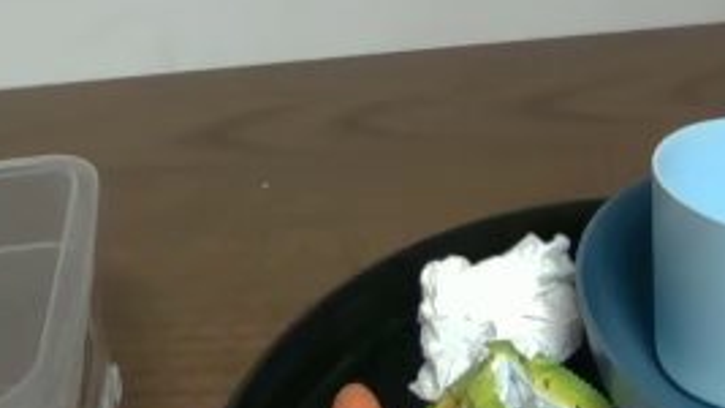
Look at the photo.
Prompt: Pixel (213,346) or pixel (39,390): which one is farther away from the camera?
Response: pixel (213,346)

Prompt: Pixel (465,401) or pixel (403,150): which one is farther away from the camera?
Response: pixel (403,150)

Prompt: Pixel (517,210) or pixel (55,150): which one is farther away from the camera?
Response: pixel (55,150)

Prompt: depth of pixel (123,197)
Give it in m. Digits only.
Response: 0.476

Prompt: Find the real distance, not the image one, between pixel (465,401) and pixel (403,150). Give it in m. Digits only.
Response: 0.244

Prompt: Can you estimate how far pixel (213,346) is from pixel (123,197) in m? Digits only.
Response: 0.143

